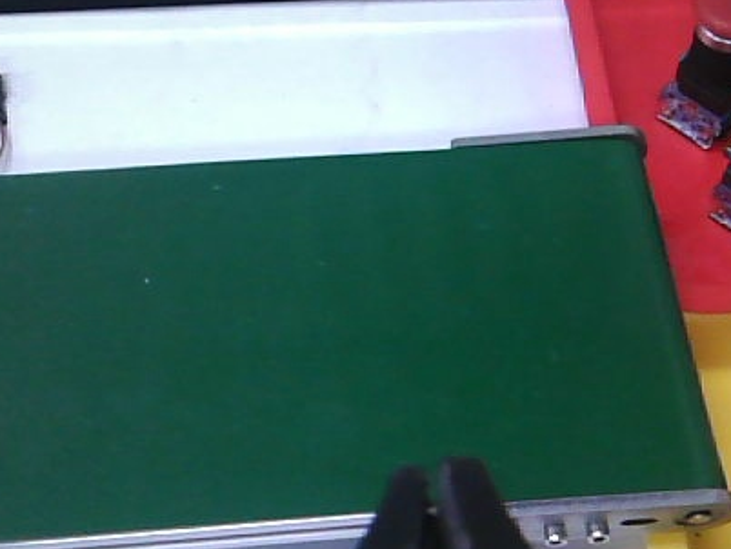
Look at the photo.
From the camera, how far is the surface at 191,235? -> That's 34.6 cm.
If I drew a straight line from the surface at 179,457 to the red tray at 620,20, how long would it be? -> Just about 34.1 cm.
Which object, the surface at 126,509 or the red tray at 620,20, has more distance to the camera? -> I'd go with the red tray at 620,20.
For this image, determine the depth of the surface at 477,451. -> Estimated at 29.1 cm.
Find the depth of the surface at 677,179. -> It's about 42.6 cm away.
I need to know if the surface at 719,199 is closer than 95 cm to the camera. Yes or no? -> yes
